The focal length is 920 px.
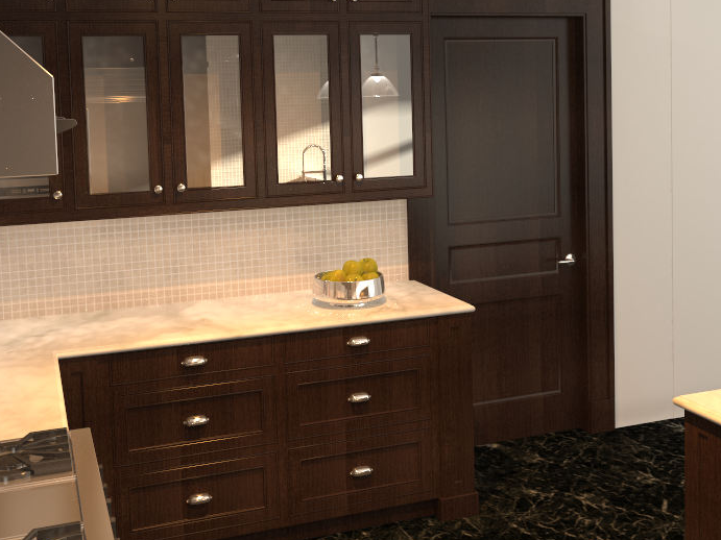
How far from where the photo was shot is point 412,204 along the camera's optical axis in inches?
174

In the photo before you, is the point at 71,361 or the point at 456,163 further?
the point at 456,163

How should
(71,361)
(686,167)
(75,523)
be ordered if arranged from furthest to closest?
(686,167), (71,361), (75,523)

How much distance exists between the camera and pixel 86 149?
11.8 feet

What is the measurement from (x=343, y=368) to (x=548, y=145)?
5.79 ft

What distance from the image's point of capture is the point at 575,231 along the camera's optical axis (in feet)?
16.0

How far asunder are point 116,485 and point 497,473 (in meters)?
1.84

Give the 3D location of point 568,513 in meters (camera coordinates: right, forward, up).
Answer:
(0.88, 4.09, -1.03)

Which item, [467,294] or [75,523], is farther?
[467,294]

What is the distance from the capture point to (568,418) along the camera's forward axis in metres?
5.05

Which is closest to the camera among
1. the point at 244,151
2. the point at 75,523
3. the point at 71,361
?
the point at 75,523

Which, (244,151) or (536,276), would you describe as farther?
(536,276)

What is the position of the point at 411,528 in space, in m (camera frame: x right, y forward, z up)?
(0.21, 4.00, -1.06)

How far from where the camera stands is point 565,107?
187 inches

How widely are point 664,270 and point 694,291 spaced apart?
237 mm

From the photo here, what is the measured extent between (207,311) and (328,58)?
3.92ft

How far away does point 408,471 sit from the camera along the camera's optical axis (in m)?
3.99

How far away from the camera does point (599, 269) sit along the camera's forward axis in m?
4.87

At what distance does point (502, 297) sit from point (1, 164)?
355 cm

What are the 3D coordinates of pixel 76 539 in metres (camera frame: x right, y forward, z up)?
(-0.56, 1.89, -0.53)

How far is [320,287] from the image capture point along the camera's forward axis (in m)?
3.92

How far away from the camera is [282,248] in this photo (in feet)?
14.0

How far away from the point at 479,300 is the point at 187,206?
1.69 meters
